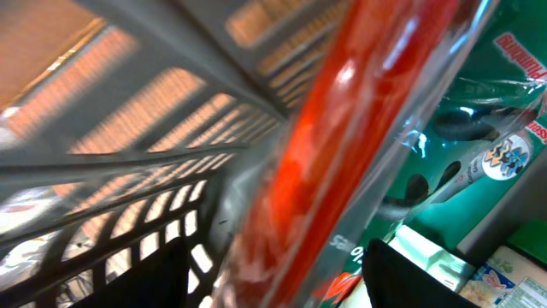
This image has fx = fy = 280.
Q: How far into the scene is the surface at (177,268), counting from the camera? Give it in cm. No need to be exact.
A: The depth is 9 centimeters.
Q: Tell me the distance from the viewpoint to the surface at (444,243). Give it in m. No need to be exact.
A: Looks like 0.24 meters.
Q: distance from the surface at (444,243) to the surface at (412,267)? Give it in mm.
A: About 205 millimeters.
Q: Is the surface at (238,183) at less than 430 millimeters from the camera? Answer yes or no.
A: Yes.
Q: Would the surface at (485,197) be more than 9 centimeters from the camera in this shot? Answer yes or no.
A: Yes.
